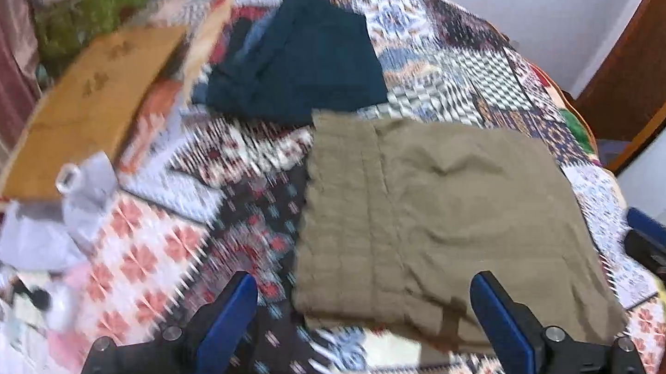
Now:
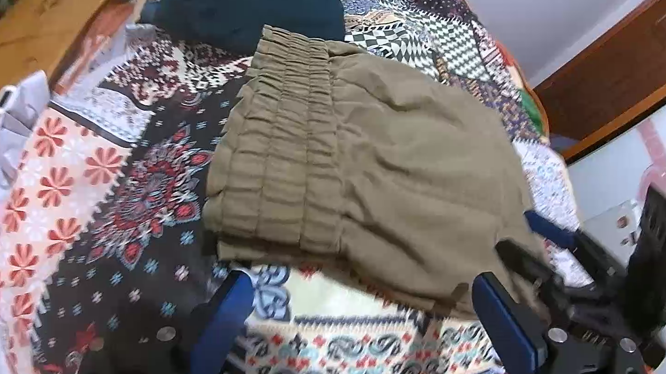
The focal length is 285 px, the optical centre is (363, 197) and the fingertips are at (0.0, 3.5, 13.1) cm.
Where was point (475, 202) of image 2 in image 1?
[526, 250]
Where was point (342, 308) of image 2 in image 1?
[408, 358]
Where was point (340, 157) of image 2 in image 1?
[399, 241]
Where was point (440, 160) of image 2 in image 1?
[488, 216]
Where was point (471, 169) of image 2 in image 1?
[519, 216]
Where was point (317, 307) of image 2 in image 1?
[387, 359]
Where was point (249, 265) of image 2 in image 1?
[330, 330]
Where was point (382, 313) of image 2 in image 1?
[441, 360]
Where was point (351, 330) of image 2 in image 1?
out of view
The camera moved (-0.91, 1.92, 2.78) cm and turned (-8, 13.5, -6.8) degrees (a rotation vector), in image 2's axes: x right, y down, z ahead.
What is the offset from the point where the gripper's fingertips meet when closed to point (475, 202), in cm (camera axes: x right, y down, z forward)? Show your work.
Same point in image 1: (526, 250)
Lens distortion: too large to triangulate
Depth by eye ≈ 16.8 cm
Right of the camera ≈ 6.9 cm
Down from the camera ≈ 0.3 cm
From the fingertips = (right, down, depth) - fingertips = (6.9, 0.3, 16.8) - (0.0, 3.5, 13.1) = (6.9, -3.2, 3.7) cm
Between the fingers? no
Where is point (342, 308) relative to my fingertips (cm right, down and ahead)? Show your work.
Same point in image 1: (408, 358)
Lens distortion: too large to triangulate
Depth by eye ≈ 11.5 cm
Right of the camera ≈ -0.9 cm
Down from the camera ≈ 4.8 cm
From the fingertips = (right, down, depth) - fingertips = (-0.9, 4.8, 11.5) - (0.0, 3.5, 13.1) = (-0.9, 1.3, -1.6) cm
Between the fingers? yes
